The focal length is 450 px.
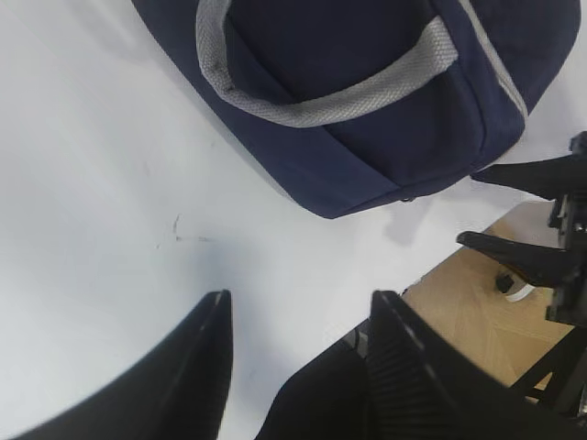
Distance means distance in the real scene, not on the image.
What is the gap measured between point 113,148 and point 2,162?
0.241 ft

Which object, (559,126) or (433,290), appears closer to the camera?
(559,126)

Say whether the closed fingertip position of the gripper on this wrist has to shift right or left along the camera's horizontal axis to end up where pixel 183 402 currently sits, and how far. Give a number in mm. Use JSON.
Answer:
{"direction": "left", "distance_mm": 20}

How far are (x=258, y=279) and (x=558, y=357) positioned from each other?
41.5 cm

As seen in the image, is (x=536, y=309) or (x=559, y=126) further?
(x=536, y=309)

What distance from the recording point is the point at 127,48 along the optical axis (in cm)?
35.9

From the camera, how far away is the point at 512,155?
502mm

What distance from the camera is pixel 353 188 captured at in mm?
296

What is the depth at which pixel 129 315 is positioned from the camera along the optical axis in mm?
344

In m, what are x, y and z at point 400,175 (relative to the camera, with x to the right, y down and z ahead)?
(0.062, -0.017, 0.262)

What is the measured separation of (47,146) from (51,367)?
0.158 meters

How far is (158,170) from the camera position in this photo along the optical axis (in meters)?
0.360

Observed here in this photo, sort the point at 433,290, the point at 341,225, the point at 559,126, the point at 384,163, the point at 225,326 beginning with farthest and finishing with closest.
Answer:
the point at 433,290 → the point at 559,126 → the point at 341,225 → the point at 384,163 → the point at 225,326

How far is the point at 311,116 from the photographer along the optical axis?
23.9 cm

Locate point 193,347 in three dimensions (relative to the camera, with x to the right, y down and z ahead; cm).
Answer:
(-1.9, 2.7, 8.7)

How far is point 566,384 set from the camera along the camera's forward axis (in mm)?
539

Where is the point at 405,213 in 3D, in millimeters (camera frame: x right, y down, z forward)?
(111, 8, 444)

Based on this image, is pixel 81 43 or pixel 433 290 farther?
pixel 433 290

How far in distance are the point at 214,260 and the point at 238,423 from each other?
13.3cm

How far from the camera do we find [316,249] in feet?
1.330

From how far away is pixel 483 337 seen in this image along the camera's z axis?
146.5cm

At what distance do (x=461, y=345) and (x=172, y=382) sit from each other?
5.008 feet

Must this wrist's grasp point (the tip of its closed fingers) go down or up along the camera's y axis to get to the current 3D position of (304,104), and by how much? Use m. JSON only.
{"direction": "up", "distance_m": 0.086}

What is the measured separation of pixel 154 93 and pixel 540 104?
1.401 ft

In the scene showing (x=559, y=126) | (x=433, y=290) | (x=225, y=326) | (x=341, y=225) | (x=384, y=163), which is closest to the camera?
(x=225, y=326)

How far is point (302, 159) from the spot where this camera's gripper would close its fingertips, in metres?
0.188

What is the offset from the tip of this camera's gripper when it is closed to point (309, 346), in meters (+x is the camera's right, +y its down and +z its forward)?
(0.012, 0.092, 0.275)
